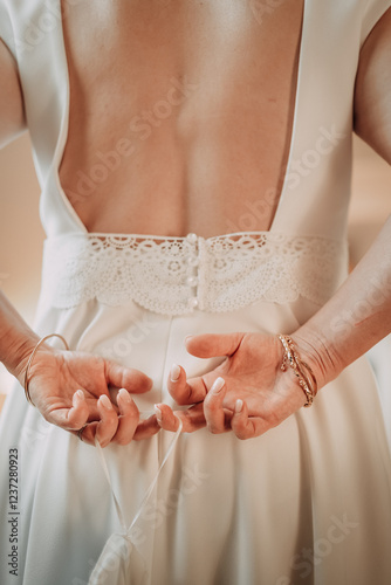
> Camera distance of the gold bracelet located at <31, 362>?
743 mm
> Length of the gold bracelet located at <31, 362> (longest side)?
64 mm
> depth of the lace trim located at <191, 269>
770 mm
